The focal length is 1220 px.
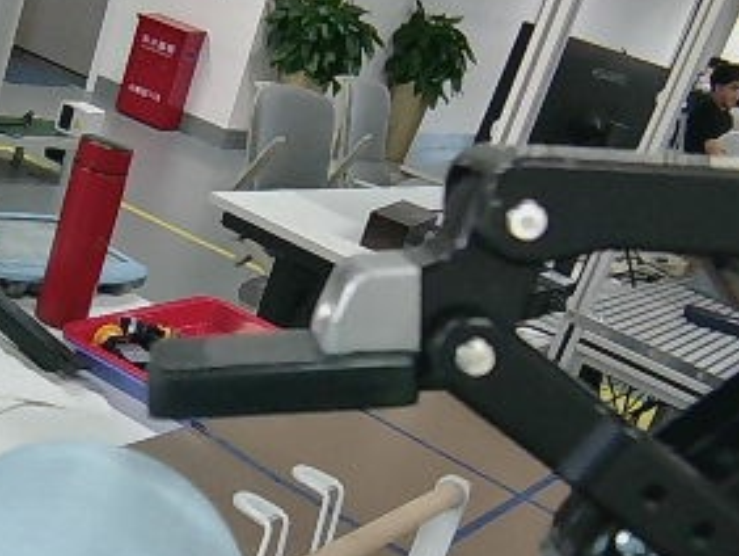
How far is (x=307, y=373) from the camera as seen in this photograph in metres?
0.165

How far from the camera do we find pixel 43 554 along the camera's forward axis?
0.461 ft

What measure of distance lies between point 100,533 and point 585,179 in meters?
0.079

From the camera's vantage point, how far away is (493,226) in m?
0.165

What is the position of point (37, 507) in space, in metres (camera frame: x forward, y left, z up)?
(0.157, 0.044, -0.031)

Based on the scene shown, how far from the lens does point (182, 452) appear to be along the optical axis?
3.312 feet

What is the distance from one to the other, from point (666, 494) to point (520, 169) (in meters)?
0.049

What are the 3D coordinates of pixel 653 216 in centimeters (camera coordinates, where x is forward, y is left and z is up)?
(17.0, -3.7, 0.8)

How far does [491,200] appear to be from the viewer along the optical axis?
16.4 centimetres

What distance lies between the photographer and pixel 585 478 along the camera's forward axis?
0.555ft

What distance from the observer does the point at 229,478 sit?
39.32 inches

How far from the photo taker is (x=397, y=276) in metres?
0.167

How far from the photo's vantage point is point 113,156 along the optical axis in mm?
1336

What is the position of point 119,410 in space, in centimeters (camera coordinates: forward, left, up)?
(121.7, 25.4, -13.5)
